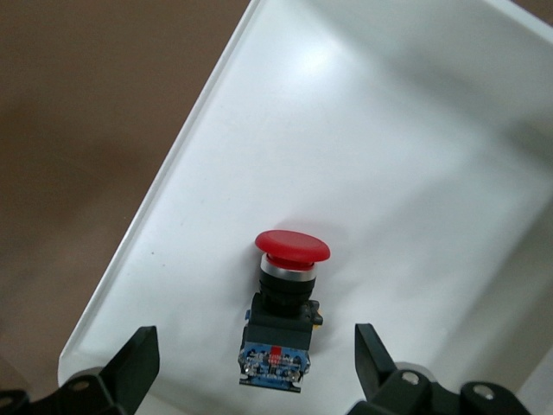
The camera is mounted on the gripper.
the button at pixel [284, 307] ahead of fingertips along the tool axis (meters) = 0.006
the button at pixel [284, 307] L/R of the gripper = right
